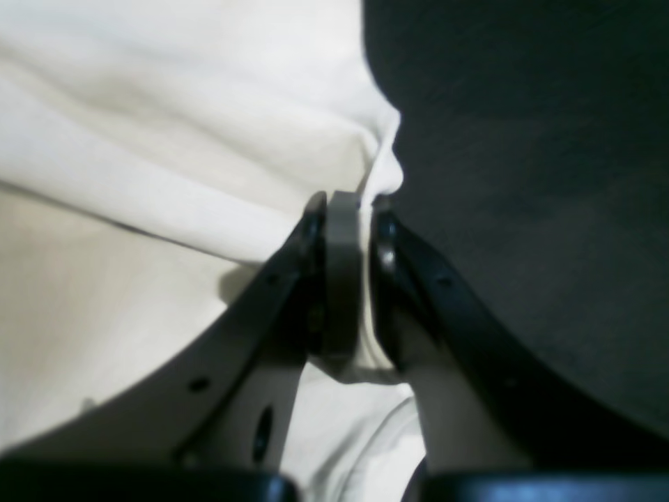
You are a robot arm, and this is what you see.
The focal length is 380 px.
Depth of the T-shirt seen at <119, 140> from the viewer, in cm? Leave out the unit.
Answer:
15.0
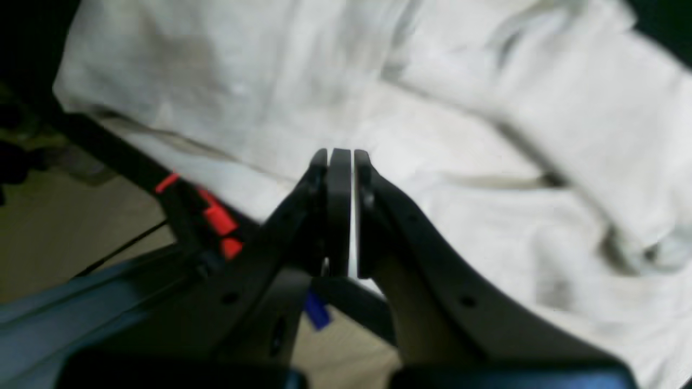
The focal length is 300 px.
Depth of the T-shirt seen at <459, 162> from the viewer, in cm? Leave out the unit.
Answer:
19.4
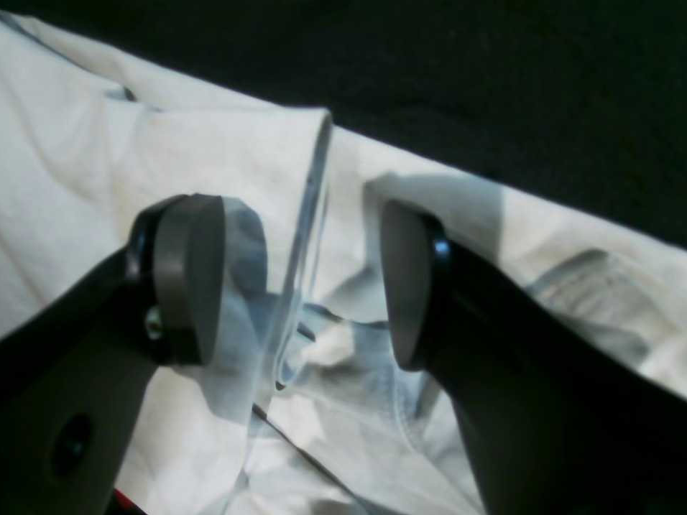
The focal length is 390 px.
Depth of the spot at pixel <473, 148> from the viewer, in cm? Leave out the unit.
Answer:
12.4
